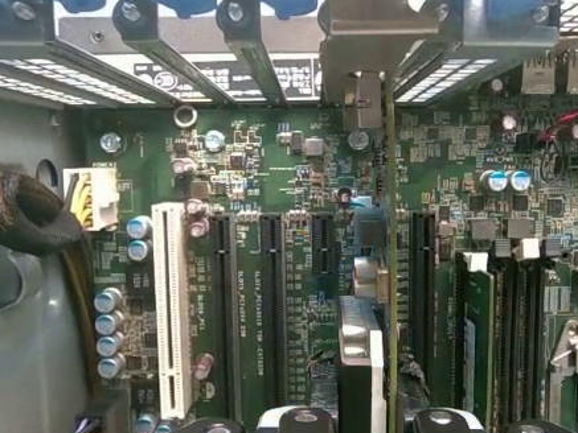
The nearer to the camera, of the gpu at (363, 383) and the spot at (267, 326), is the gpu at (363, 383).
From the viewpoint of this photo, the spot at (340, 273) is 217 mm away.
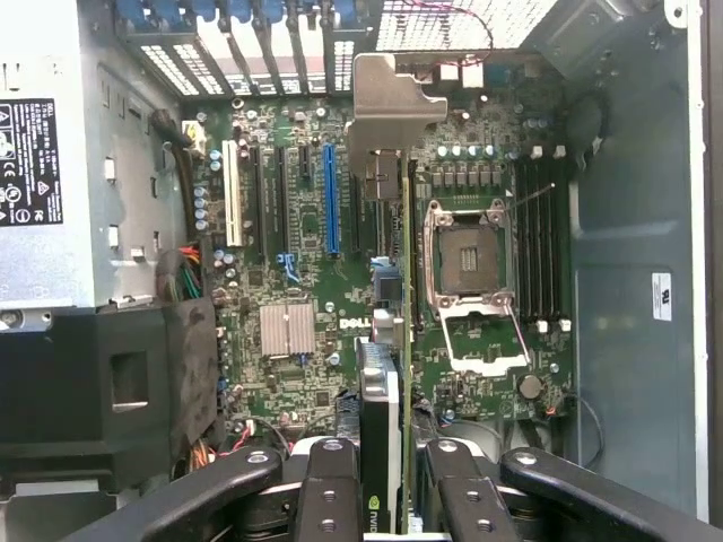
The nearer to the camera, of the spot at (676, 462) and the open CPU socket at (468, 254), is the spot at (676, 462).
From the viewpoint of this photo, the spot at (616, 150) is 323 mm away.
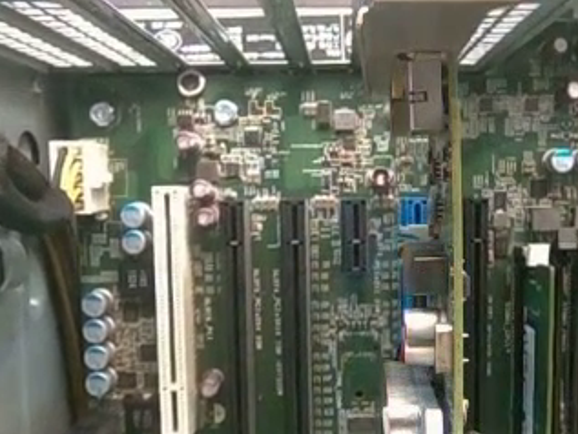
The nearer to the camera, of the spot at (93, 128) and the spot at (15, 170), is the spot at (15, 170).
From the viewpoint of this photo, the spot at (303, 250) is 247 mm away.
